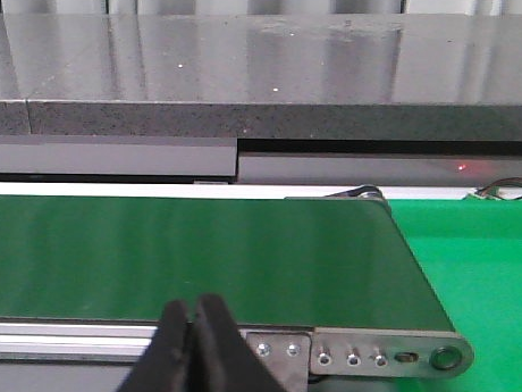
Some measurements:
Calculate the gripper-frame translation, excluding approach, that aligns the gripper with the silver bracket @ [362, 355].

Right 86 millimetres, down 113 millimetres.

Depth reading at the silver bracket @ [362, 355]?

292 millimetres.

